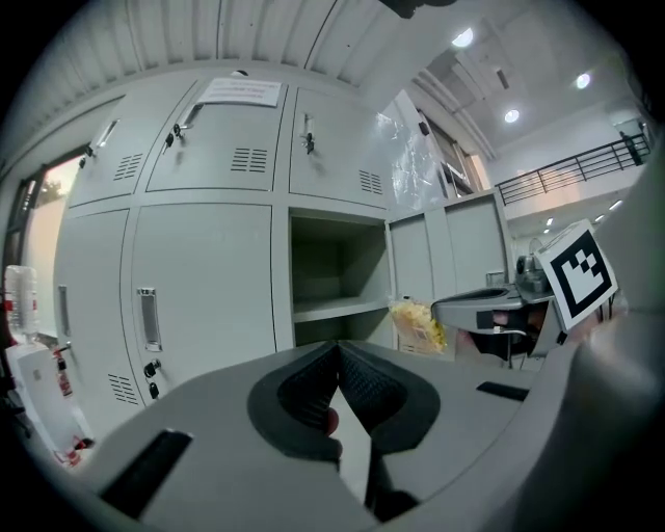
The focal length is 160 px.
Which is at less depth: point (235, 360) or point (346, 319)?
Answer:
Point (235, 360)
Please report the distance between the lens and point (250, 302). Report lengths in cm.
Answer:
23.3 cm
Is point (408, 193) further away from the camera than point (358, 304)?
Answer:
Yep
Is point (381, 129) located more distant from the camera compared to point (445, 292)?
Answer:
Yep
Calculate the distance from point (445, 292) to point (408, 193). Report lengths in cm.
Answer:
40.2 cm
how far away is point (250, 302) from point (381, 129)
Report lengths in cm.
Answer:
74.9 cm
